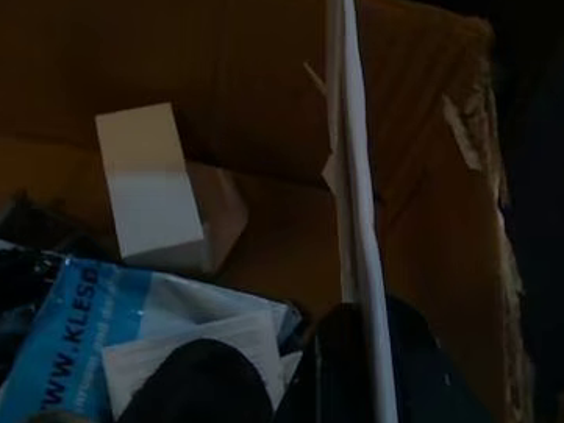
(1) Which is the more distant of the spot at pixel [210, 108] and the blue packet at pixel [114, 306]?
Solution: That's the spot at pixel [210, 108].
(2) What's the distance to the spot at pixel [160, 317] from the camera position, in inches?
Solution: Roughly 12.7 inches from the viewpoint.
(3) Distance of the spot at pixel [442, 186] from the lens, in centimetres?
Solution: It's roughly 34.9 centimetres from the lens.
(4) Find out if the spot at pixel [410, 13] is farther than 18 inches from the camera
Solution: No
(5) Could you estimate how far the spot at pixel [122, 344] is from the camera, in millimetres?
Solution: It's about 307 millimetres away.
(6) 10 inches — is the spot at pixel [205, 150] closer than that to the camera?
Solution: No
